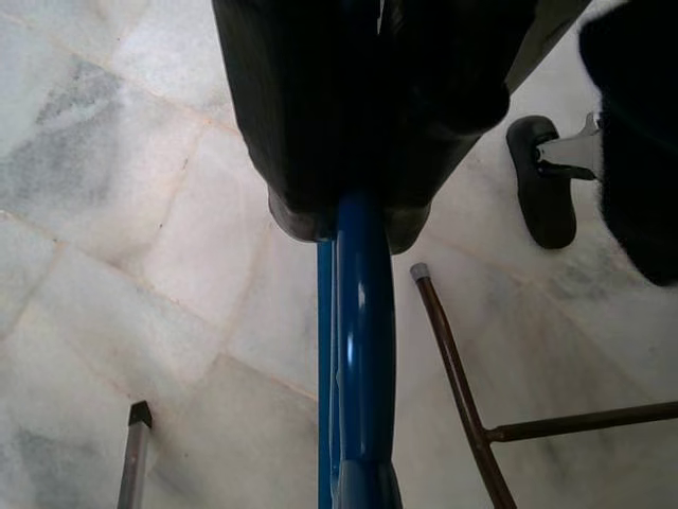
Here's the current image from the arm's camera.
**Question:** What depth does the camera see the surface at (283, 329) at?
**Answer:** Roughly 23.5 inches

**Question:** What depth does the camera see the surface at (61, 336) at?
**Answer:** Roughly 23.5 inches

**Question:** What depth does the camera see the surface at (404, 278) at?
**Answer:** Roughly 23.3 inches

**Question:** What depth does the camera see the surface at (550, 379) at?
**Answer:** Roughly 23.9 inches

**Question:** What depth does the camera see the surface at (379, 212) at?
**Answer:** Roughly 2.9 inches

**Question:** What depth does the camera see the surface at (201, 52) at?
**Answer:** Roughly 23.4 inches

